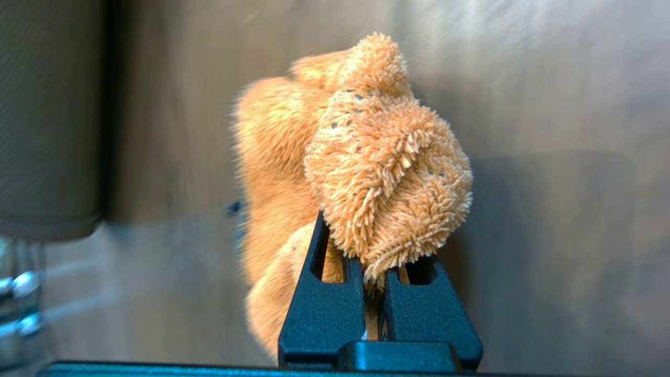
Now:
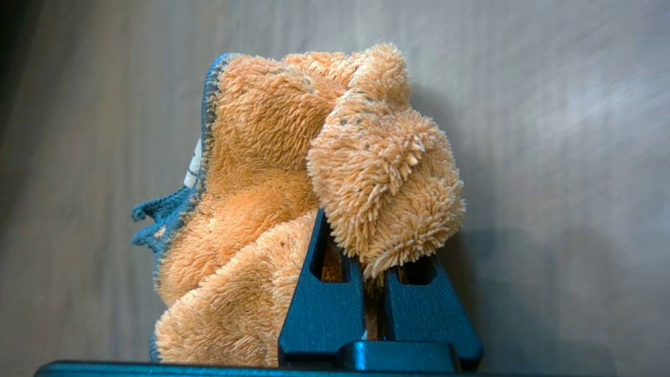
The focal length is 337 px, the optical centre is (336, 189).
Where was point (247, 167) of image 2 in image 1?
moved
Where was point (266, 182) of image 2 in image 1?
moved
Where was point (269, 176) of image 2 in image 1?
moved
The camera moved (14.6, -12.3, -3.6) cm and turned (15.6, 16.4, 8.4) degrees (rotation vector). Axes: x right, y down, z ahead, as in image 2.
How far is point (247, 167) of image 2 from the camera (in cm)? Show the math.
Same point in image 1: it moved, so can't triangulate
Depth by eye: about 12.4 cm
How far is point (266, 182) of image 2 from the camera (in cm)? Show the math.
Same point in image 1: it moved, so can't triangulate
Depth by eye: about 12.6 cm
